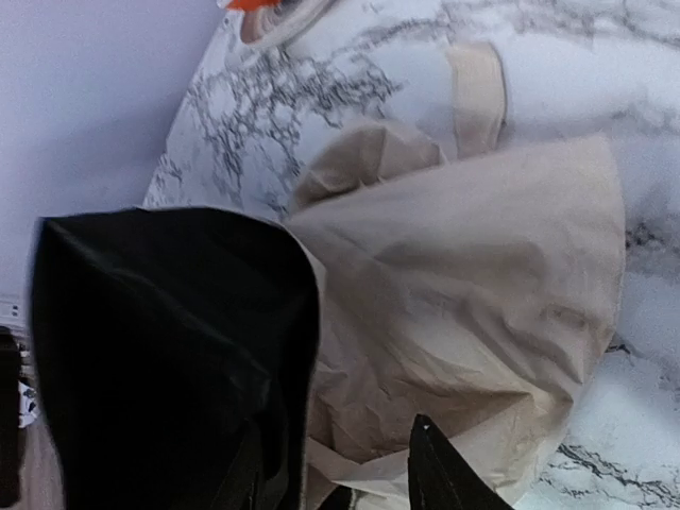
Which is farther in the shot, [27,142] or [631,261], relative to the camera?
[27,142]

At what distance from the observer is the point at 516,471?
4.45 inches

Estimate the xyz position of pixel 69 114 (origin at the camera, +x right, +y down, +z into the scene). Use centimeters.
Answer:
(-48.5, -25.7, 52.7)

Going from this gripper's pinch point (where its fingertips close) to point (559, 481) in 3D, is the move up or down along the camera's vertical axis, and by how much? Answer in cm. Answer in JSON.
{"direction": "down", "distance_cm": 4.7}

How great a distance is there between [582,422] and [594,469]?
2.2cm

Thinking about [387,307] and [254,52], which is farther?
[254,52]

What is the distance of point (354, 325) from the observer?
15.9 centimetres

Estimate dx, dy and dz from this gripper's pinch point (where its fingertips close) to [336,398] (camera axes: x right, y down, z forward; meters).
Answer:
(0.001, 0.017, 0.071)

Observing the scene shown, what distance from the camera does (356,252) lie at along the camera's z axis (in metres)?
0.15

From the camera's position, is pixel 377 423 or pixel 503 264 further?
pixel 377 423

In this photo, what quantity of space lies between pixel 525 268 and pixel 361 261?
0.07 m

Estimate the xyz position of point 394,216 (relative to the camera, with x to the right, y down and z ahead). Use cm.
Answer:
(2.5, -1.4, 14.1)

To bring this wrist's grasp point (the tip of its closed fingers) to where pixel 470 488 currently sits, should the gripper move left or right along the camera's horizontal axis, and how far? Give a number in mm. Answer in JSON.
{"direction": "right", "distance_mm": 26}

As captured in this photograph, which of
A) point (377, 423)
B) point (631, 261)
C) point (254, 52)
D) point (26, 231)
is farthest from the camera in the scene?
point (26, 231)

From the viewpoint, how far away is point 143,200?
0.69 m

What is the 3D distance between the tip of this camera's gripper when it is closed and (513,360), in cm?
6.9

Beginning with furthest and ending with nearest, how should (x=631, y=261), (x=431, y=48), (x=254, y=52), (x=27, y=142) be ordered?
(x=27, y=142), (x=254, y=52), (x=431, y=48), (x=631, y=261)

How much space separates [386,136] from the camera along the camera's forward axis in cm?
16.5

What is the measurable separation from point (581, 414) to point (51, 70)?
802 millimetres

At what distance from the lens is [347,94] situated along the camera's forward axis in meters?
0.26

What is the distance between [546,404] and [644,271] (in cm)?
6.7

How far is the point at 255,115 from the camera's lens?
1.182 ft

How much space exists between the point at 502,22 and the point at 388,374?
205mm

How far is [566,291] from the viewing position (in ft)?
0.35

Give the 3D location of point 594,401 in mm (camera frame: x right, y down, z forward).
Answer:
(108, 61, 114)

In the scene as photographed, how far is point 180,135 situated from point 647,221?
611 millimetres

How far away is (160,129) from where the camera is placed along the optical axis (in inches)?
25.36
